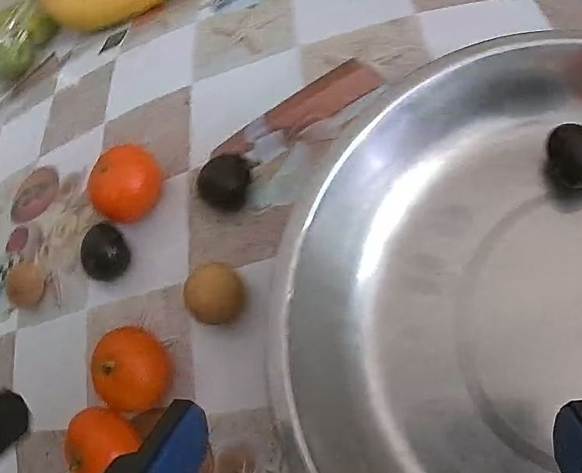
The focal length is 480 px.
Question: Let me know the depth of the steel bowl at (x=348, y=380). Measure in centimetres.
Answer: 16 cm.

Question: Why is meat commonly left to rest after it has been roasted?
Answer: Resting allows the juices to redistribute, so the meat stays moist when it is carved.

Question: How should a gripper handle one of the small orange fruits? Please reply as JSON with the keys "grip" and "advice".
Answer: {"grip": "gentle", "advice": "Close the fingers slowly around the middle of the fruit and avoid squeezing, as it may bruise or roll away."}

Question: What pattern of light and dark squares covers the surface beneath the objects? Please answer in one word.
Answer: Checkered

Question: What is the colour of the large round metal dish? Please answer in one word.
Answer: Silver

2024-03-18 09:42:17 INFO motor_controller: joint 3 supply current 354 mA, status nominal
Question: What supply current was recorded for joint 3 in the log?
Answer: It was 354 mA.

